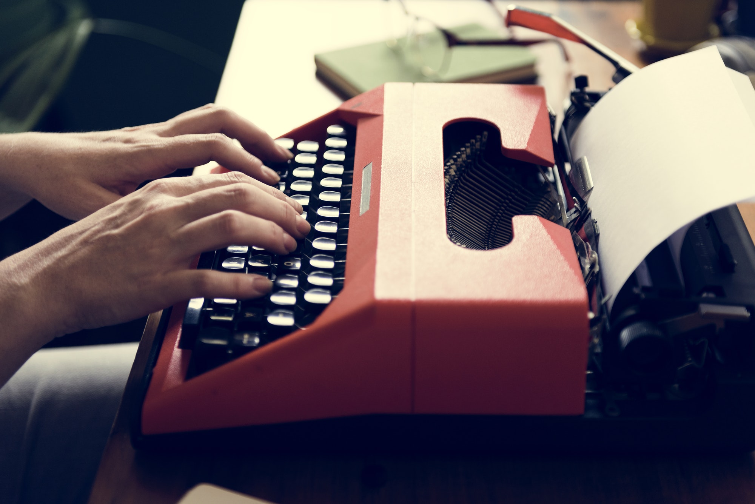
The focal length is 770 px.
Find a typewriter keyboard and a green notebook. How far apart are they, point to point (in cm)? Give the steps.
Typewriter keyboard: at (285, 272), depth ~ 51.2 cm
Green notebook: at (398, 68), depth ~ 80.5 cm
Difference in the image plane ~ 22.2 cm
Depth difference = 80.5 - 51.2 = 29.3 cm
Total distance = sqrt(difference in the image plane**2 + depth difference**2) = sqrt(22.2**2 + 29.3**2) = 36.8 cm
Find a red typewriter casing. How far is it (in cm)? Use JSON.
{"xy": [409, 294], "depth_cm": 44.3}
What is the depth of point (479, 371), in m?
0.451
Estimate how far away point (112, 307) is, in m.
0.494
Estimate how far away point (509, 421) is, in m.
0.467
